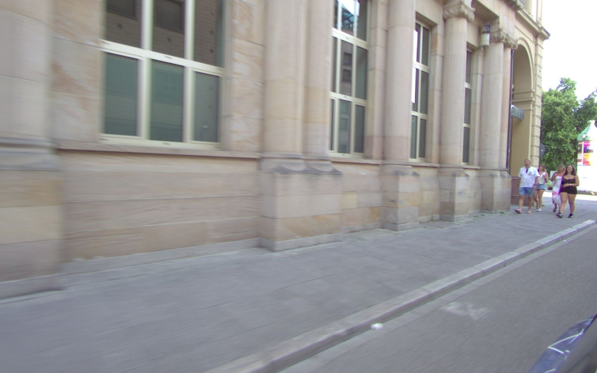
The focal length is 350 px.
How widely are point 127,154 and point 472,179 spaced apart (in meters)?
10.6

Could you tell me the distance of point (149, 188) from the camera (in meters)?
4.60

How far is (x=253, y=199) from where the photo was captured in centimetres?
577

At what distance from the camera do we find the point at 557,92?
45.3 metres

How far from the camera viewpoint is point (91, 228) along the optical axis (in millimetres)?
4118

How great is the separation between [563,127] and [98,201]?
53248 millimetres

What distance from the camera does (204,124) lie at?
5577 mm

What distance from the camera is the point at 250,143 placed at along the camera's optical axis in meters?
5.90

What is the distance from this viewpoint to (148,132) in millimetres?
4957

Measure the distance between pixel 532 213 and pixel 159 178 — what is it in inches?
479

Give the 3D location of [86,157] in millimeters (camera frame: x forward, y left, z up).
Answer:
(4147, 2596, 337)

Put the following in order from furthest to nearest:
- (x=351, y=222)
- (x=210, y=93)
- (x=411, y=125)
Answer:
(x=411, y=125), (x=351, y=222), (x=210, y=93)

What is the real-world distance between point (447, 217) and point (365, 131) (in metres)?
3.79

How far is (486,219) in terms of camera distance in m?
10.3

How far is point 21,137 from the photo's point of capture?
3.36 meters

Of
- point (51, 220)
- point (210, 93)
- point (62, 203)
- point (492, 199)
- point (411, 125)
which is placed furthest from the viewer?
point (492, 199)

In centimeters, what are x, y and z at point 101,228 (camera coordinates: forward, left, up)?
(421, 243, -51)

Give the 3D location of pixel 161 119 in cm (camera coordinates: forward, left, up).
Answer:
(508, 204, 96)

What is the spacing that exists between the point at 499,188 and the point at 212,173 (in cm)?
1039

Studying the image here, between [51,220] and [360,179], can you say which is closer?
[51,220]

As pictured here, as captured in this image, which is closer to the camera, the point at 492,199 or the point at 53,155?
the point at 53,155

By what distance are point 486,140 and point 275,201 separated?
9.44m

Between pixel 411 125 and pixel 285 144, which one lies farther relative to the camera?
pixel 411 125
